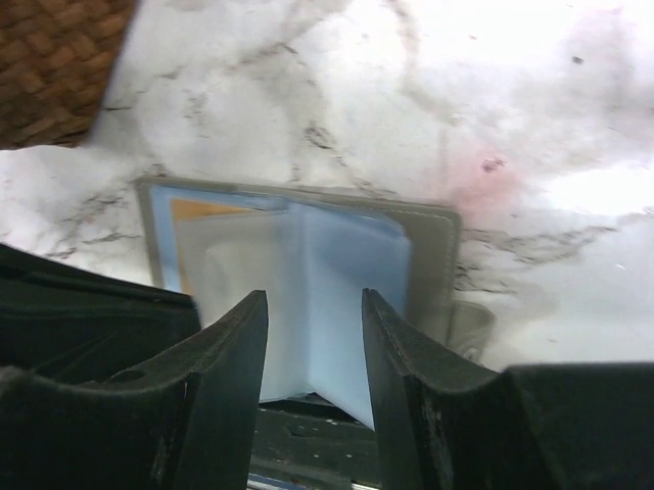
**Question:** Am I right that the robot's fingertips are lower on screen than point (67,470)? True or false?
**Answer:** false

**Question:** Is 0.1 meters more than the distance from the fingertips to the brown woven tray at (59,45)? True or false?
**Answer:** false

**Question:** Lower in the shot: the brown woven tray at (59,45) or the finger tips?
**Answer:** the finger tips

